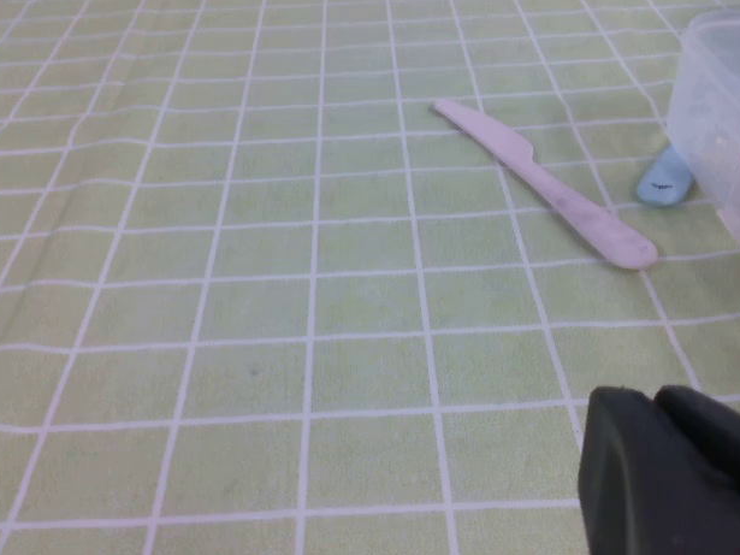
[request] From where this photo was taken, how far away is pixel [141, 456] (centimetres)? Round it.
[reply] 27
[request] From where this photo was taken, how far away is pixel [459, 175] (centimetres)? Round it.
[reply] 40
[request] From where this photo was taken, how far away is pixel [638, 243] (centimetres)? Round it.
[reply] 33
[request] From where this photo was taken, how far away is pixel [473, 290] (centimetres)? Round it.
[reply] 32
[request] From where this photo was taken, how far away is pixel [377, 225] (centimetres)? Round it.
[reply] 37
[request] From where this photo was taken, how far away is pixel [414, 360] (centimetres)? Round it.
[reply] 29
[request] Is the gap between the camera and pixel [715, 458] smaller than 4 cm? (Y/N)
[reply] N.
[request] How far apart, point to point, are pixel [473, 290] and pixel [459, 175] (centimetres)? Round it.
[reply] 9
